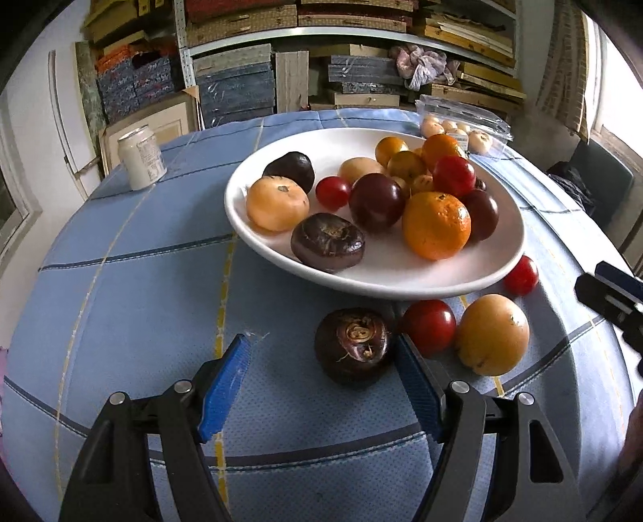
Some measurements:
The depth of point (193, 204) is 235 mm.
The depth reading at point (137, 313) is 146 mm.
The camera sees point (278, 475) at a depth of 87 mm.
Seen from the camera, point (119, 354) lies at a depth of 123 mm.
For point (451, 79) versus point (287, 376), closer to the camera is point (287, 376).
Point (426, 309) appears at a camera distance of 116 mm.
